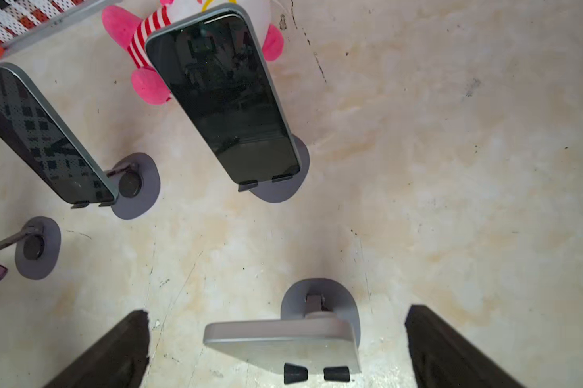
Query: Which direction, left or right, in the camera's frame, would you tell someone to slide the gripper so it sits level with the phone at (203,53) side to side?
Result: left
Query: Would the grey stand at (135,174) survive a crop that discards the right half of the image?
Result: yes
